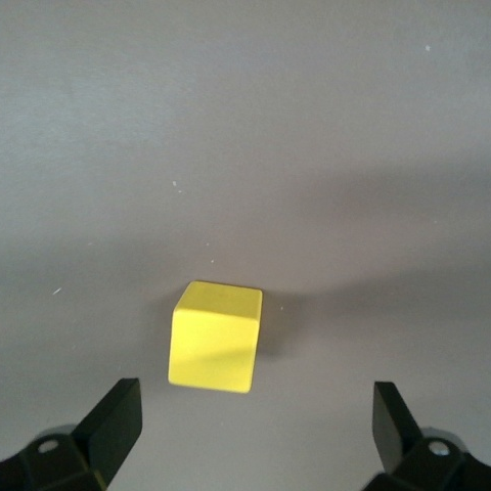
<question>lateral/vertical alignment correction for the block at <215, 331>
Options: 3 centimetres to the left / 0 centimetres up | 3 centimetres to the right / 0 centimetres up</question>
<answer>3 centimetres to the left / 0 centimetres up</answer>
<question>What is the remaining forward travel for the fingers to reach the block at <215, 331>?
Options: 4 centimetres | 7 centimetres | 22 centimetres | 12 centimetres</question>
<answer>7 centimetres</answer>
